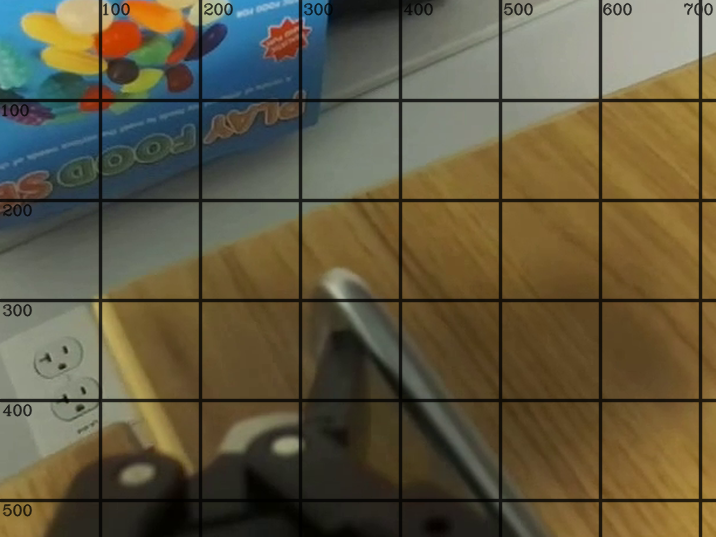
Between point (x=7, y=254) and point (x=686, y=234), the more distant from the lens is point (x=7, y=254).
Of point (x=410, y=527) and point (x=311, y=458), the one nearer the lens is point (x=410, y=527).
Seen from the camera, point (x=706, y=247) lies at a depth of 8 inches.
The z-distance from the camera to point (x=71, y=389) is 25 inches.
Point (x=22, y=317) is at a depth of 26 inches.
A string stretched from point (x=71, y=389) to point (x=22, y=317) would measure 3 inches.
